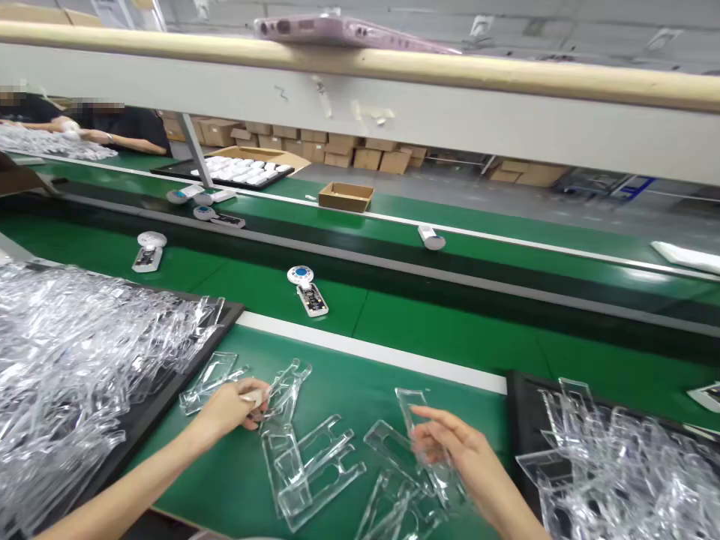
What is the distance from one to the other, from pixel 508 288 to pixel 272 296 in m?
0.631

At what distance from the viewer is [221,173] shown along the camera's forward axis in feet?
3.482

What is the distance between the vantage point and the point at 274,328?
47.8 cm

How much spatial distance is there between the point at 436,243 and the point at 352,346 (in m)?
0.524

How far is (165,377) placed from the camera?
36.2 cm

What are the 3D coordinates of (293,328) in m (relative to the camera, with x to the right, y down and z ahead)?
(-0.142, 0.162, 0.483)

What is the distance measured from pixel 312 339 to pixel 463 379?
0.994ft

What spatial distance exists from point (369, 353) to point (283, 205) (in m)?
0.877

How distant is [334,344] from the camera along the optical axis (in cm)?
46.9

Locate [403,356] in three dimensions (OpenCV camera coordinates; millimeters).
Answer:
(84, 229, 483)

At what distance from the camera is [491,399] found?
45.7 cm

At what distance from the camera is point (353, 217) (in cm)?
103.0

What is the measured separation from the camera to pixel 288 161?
1463 millimetres

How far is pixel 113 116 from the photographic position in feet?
3.349

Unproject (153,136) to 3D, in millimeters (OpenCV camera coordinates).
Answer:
(-1092, -939, 1108)

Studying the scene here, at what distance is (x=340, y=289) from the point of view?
0.610 m
